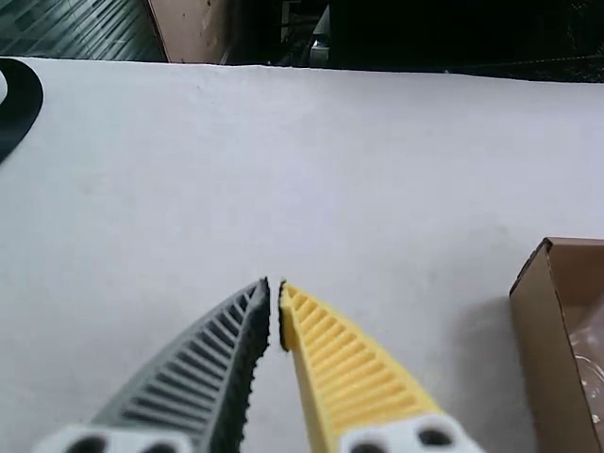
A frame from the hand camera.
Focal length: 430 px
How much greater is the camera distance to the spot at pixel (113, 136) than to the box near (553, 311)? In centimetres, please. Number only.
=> 17.1
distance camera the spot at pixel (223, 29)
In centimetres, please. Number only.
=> 134.1
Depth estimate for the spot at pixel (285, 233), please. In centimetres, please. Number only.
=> 28.0
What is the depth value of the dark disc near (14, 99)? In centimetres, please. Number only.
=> 38.0
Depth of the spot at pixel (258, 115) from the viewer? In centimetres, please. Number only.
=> 37.2
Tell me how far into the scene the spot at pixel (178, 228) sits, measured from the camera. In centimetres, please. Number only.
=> 28.6
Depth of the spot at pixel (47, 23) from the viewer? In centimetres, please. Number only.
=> 72.2
